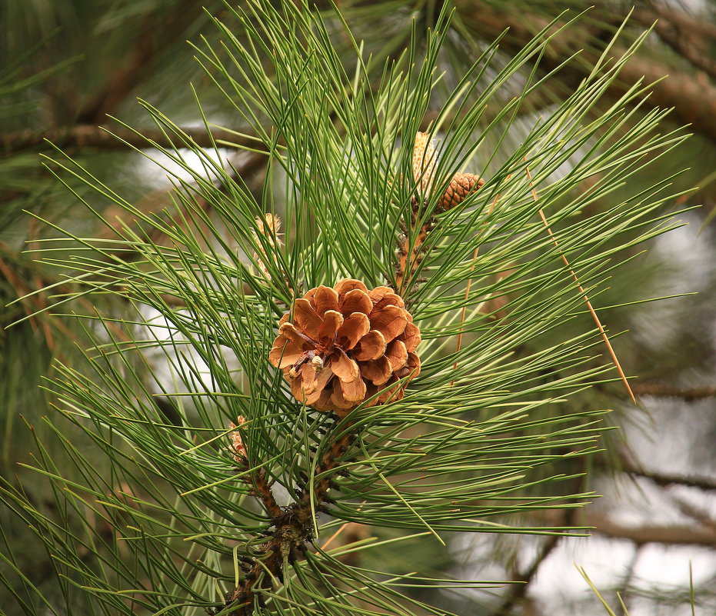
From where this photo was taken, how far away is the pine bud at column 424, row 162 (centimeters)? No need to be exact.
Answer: Around 42 cm
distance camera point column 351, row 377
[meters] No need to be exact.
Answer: Around 0.38 m
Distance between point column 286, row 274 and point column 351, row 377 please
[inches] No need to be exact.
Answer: Around 2 in
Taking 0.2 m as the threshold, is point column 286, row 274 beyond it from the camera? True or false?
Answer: True
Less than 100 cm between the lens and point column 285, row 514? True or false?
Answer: True
